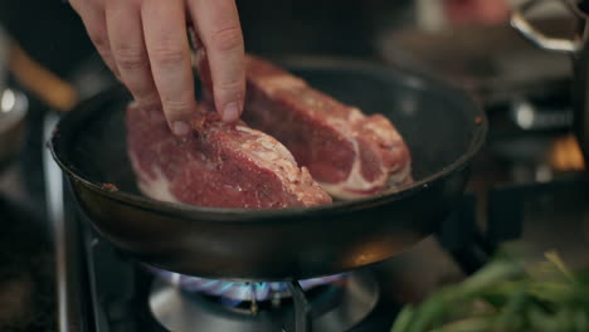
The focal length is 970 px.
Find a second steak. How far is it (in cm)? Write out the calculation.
Position in the image: (326, 133)
Opposite edges: (247, 81), (403, 184)
Apparent span = √((403 - 247)² + (184 - 81)²) = 187 px
Actual span ≈ 12.8 cm
Depth = focal length × actual span / apparent span = 970 × 12.8 / 187 = 66.4 cm
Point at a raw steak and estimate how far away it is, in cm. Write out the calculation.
Position in the image: (217, 165)
Opposite edges: (129, 142), (330, 198)
Apparent span = √((330 - 129)² + (198 - 142)²) = 209 px
Actual span ≈ 13.2 cm
Depth = focal length × actual span / apparent span = 970 × 13.2 / 209 = 61.3 cm
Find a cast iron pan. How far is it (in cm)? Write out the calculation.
Position in the image: (285, 229)
Opposite edges: (84, 210), (477, 150)
Apparent span = √((477 - 84)² + (210 - 150)²) = 398 px
Actual span ≈ 23.0 cm
Depth = focal length × actual span / apparent span = 970 × 23.0 / 398 = 56.1 cm
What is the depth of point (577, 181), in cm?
68.8
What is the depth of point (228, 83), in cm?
59.1
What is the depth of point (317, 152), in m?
0.671
